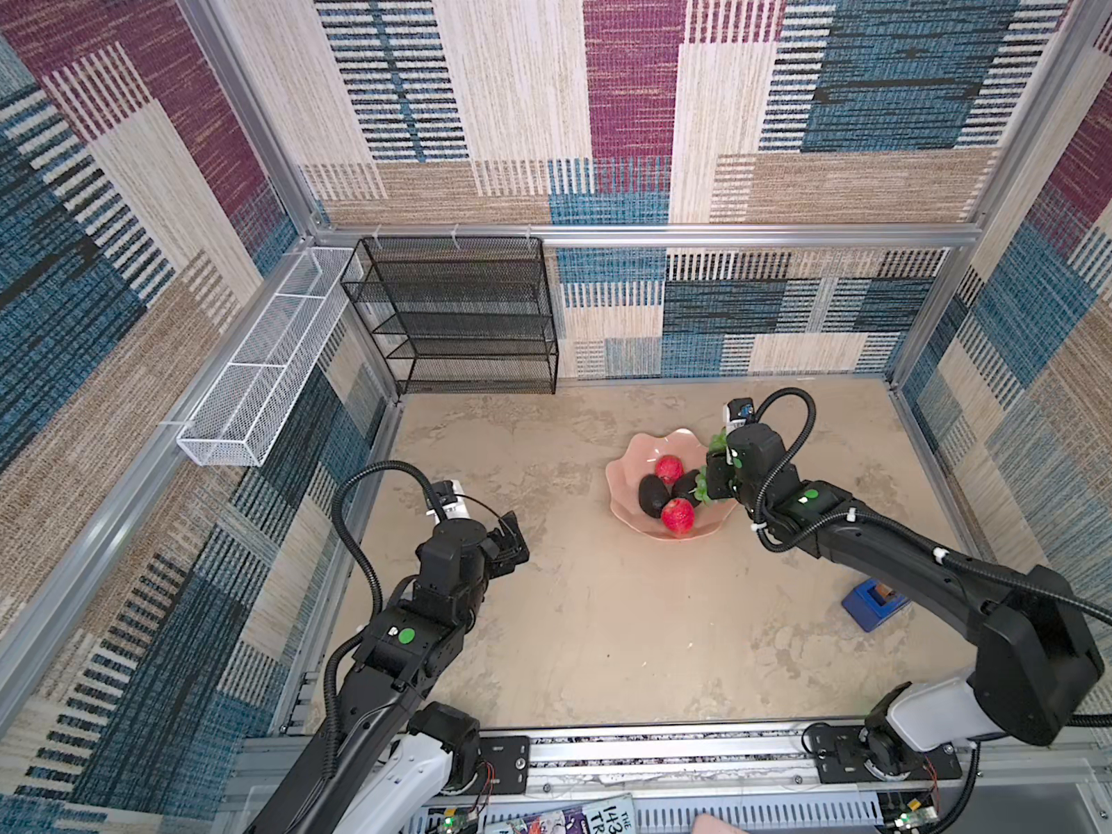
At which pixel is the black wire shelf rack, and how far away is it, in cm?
(444, 321), 114.1 cm
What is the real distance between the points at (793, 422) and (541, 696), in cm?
74.4
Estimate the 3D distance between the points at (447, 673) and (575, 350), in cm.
69.7
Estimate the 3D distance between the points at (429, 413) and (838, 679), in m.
0.959
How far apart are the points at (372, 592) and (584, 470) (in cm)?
54.3
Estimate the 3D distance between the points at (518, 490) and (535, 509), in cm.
5.6
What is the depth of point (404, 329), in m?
1.109
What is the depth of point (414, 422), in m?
1.164
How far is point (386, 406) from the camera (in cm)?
126.4
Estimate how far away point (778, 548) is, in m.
0.612
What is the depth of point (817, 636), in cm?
86.4
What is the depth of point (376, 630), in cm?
52.4
